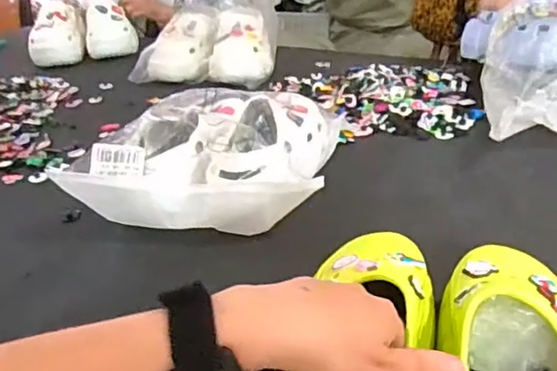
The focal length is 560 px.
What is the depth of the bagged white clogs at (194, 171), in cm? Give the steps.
Edges: (47, 171), (322, 188)
Real span ≈ 36.4 cm
Apparent span = √((322 − 47)² + (188 − 171)²) = 276 px
Depth = focal length × real span ÷ apparent span = 560 × 36.4 ÷ 276 = 73.9 cm
